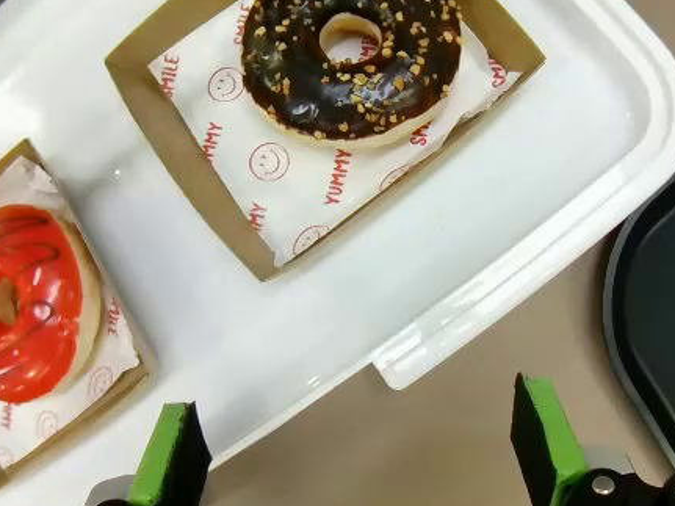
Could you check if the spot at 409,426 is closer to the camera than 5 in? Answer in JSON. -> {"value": false}
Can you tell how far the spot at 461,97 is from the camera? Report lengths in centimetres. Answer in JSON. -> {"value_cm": 23.1}
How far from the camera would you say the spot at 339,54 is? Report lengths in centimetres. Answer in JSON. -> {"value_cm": 23.4}
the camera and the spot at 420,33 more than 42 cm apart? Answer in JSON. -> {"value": false}
